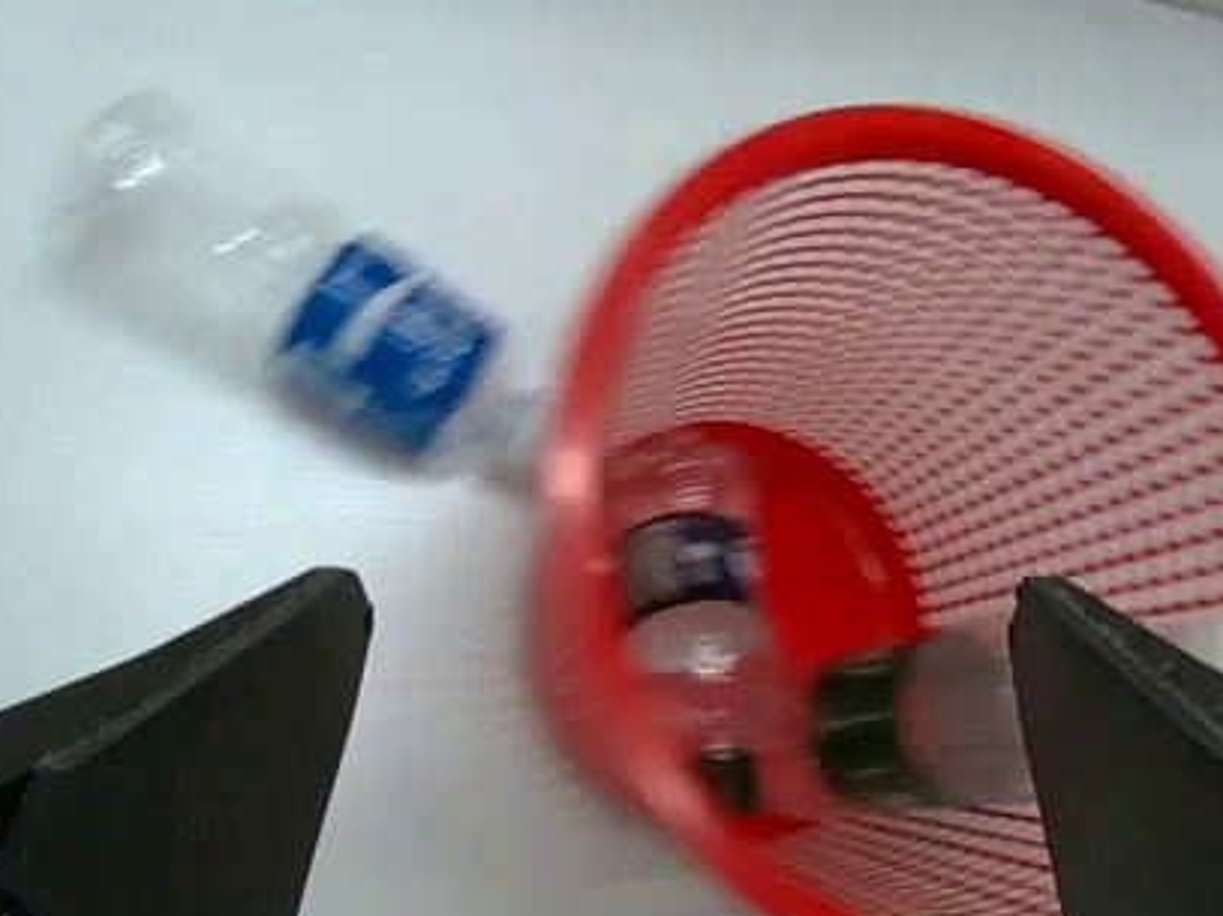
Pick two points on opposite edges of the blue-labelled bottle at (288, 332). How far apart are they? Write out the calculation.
Physical span ≈ 7.9 cm
Edges: (252, 388), (356, 233)
Apparent span = √((356 - 252)² + (388 - 233)²) = 187 px
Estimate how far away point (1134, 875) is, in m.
0.105
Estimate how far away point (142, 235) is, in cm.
46.5
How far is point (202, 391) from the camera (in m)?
0.460
